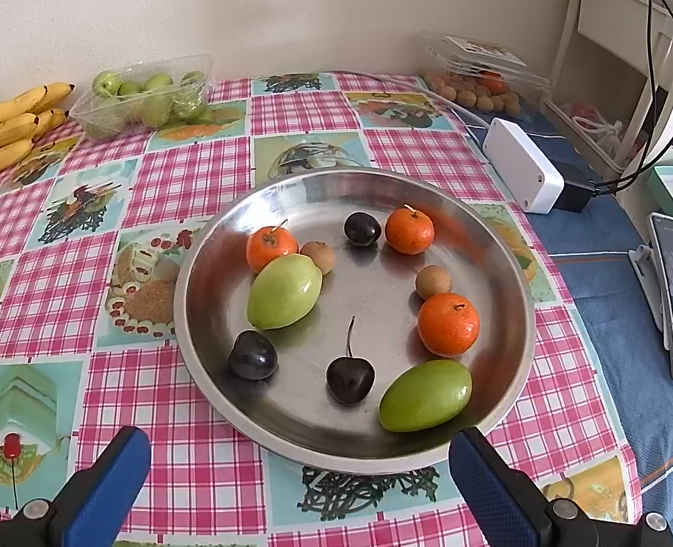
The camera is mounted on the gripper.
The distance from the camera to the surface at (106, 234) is 11.3 inches.
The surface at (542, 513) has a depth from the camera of 2.4 inches.
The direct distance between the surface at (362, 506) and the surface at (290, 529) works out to 1.6 inches.
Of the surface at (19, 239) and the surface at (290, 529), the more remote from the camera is the surface at (19, 239).
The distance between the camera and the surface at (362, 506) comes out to 6.7 inches.
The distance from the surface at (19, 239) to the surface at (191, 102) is 9.8 inches.
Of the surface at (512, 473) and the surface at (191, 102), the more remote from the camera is the surface at (191, 102).
